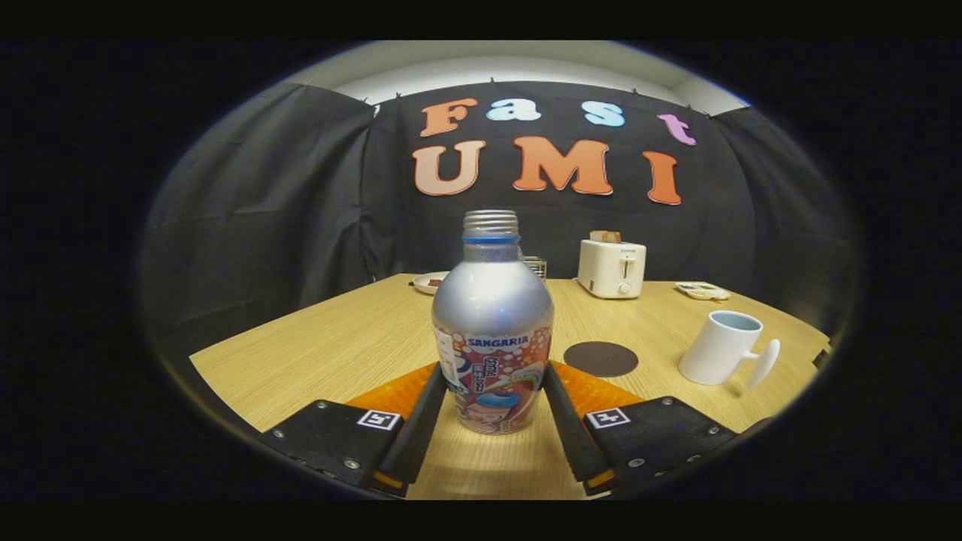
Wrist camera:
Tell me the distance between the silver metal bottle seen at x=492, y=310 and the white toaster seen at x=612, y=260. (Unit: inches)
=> Approximately 17.2in.
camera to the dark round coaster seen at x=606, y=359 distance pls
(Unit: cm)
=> Approximately 23.6cm.
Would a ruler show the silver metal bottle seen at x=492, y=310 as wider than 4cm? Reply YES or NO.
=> YES.
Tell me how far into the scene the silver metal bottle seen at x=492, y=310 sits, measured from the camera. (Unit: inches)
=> Approximately 4.0in.
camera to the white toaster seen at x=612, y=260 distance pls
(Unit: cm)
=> Approximately 45.1cm.
